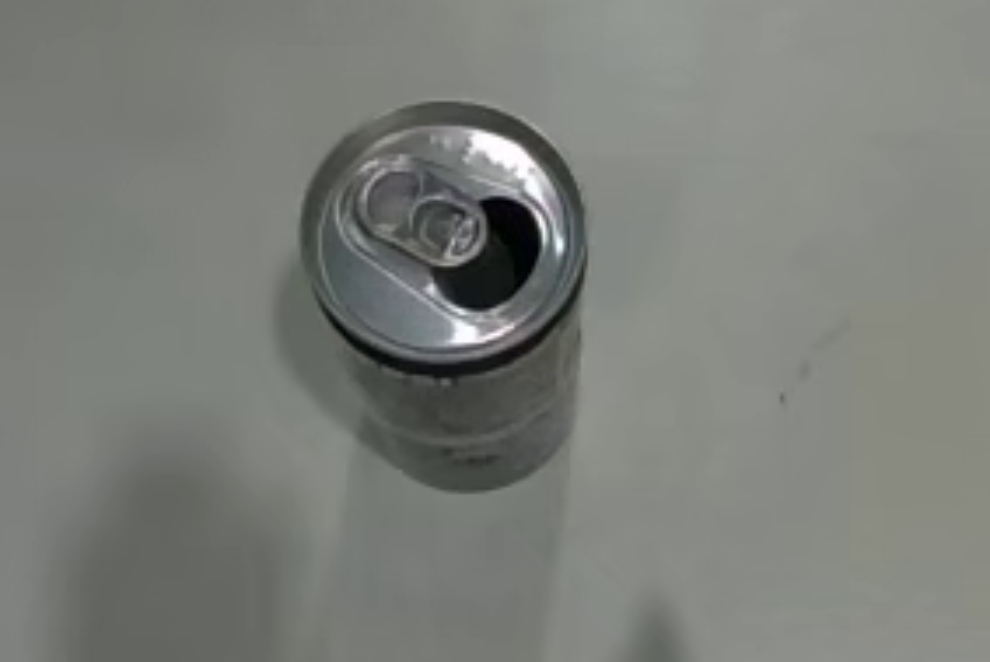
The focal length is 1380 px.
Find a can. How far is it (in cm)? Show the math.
Location: (453, 274)
Opposite edges: (316, 295), (578, 295)
Size in pixels = 578 - 316 = 262 px
Actual size ~ 4.6 cm
Distance = focal length * actual size / size in pixels = 1380 * 4.6 / 262 = 24.2 cm
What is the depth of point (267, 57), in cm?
36.9
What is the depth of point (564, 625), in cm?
32.4
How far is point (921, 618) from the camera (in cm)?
33.4
